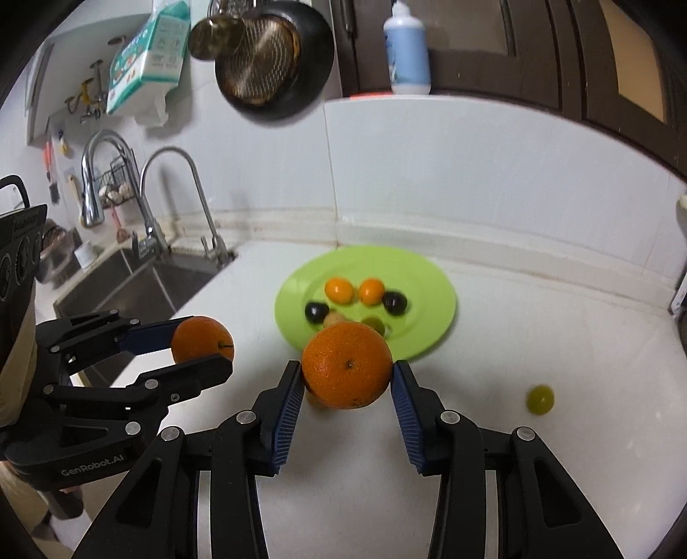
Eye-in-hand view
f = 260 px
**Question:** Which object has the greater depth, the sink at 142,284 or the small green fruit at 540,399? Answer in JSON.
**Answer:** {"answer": "sink"}

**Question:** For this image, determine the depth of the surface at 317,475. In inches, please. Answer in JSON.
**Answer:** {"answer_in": 7}

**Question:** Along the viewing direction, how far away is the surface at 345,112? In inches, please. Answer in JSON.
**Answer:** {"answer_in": 13}

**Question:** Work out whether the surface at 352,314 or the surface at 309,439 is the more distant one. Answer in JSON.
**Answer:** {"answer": "surface at 352,314"}

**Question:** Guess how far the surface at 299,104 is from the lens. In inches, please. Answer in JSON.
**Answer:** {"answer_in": 12}

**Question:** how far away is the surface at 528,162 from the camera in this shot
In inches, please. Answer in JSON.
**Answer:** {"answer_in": 10}

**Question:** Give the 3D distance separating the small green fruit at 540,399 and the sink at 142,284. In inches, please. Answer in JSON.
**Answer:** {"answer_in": 29}

